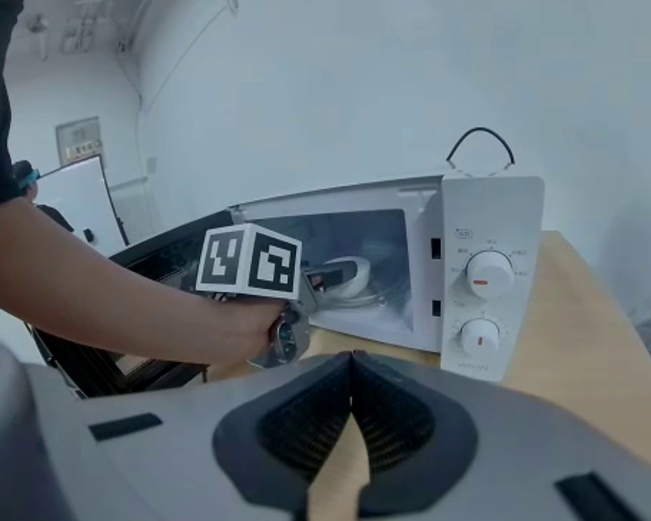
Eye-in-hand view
For the spot at pixel column 156, row 195 and the spot at pixel column 387, row 88, how much farther from the camera is the first? Roughly is fine. Reply in plain English.

About 1315 millimetres.

The spot at pixel column 268, row 149 is it farther from camera than the spot at pixel column 279, row 355? Reply YES or NO.

YES.

Depth of the spot at pixel column 245, row 62 from the viewer? Roughly is fine. Reply in plain English.

Depth: 752 millimetres.

What is the direct line distance between the spot at pixel column 279, row 355 and the spot at pixel column 422, row 219? Roughly is fine. Reply in plain English.

~224 millimetres

Which is the more faraway one, the spot at pixel column 251, row 153 or the spot at pixel column 422, row 219? Reply in plain English.

the spot at pixel column 251, row 153

Please compute the straight-line distance between the spot at pixel column 251, row 153 and the spot at pixel column 387, row 88. Roughly is fine. Reply in plain English.

My estimate is 686 millimetres.

